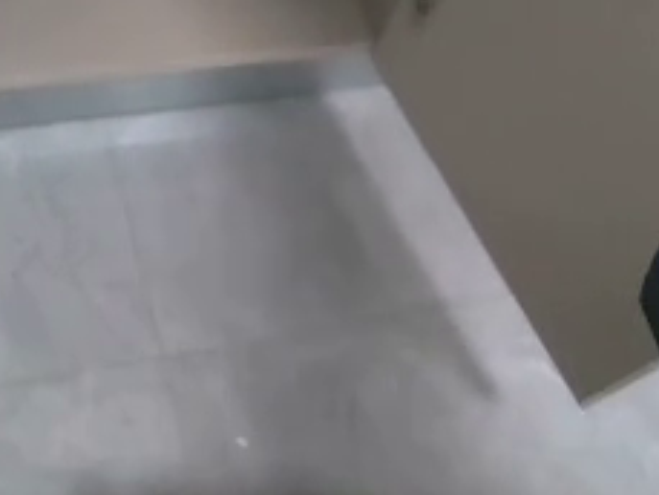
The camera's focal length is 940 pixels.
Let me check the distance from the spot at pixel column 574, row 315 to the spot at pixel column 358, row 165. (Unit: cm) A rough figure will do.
Approx. 35 cm

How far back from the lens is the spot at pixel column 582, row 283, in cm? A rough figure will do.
Approx. 71 cm

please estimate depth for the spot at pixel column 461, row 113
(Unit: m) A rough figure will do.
Approx. 0.80 m

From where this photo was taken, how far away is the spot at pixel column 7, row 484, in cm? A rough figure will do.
Approx. 76 cm

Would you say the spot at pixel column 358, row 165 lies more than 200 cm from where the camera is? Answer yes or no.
No

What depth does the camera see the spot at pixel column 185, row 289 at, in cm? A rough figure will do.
Approx. 89 cm

